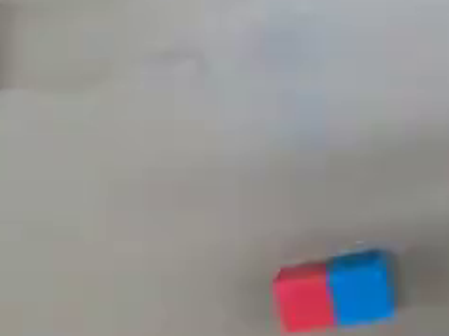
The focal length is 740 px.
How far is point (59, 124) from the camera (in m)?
0.507
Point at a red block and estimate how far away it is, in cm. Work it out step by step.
Position in the image: (302, 285)
Edges: (298, 267), (308, 329)
Apparent size = √((308 − 298)² + (329 − 267)²) = 63 px
Actual size ≈ 3.9 cm
Depth = focal length × actual size / apparent size = 740 × 3.9 / 63 = 45.8 cm
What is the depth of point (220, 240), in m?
0.500
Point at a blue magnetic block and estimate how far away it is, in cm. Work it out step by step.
Position in the image: (360, 276)
Edges: (358, 253), (362, 321)
Apparent size = √((362 − 358)² + (321 − 253)²) = 68 px
Actual size ≈ 4.2 cm
Depth = focal length × actual size / apparent size = 740 × 4.2 / 68 = 45.7 cm
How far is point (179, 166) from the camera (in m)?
0.498
